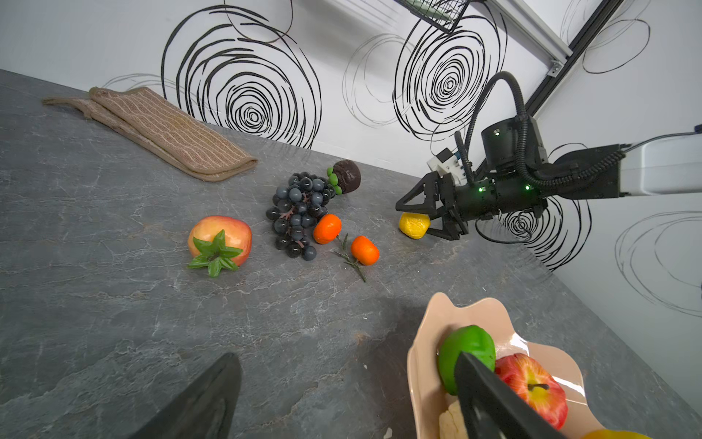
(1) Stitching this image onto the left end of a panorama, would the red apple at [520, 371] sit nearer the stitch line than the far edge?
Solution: yes
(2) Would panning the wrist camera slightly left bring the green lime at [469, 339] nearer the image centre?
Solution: no
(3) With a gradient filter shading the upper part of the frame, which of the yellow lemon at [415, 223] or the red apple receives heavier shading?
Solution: the yellow lemon
